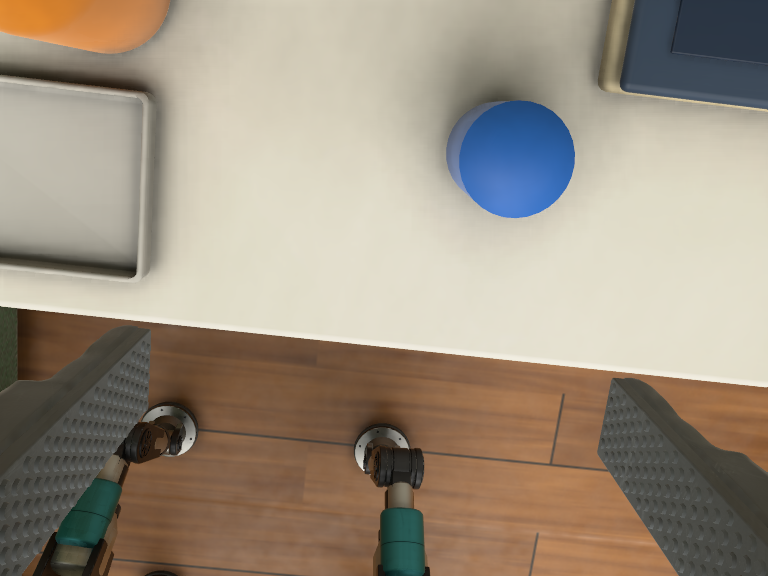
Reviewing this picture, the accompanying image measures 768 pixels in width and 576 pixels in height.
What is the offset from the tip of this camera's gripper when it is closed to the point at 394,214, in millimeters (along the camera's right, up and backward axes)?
(6, 66, -154)

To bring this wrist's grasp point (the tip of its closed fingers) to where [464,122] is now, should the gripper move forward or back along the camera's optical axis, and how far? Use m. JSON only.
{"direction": "forward", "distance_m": 0.116}

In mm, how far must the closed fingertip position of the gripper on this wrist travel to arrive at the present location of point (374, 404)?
1103

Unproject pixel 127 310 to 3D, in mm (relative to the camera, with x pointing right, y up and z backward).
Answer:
(-130, -11, -370)

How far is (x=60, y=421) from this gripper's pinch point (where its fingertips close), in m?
0.089

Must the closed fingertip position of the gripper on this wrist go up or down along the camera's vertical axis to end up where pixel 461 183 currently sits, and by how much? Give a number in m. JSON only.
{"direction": "up", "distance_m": 0.074}

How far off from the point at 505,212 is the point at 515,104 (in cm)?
4.4

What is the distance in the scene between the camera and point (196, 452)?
1312 mm

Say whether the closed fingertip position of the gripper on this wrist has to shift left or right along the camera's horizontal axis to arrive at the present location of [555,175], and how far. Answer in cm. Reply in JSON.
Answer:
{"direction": "right", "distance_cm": 7.1}

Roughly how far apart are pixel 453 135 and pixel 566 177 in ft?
0.200

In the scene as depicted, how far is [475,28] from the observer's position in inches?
13.37

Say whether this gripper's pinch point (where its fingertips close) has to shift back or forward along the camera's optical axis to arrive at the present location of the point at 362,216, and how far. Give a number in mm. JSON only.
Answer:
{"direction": "forward", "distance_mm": 154}

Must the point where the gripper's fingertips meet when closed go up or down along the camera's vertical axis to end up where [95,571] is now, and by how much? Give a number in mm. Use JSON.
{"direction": "down", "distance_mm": 331}

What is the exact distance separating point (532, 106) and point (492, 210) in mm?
45

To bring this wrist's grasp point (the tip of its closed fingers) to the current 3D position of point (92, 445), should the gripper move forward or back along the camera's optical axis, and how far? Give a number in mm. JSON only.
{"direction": "back", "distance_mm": 46}

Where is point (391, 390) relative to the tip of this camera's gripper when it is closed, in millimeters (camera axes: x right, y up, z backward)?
(14, -152, -1083)

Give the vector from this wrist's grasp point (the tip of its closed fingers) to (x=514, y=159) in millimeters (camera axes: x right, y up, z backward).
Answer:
(54, 81, -87)

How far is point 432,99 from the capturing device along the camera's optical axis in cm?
34.7

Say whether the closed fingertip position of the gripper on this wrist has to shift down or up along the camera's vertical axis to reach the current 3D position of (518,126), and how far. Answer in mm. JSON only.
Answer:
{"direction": "up", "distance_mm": 94}

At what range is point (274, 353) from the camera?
1.270m
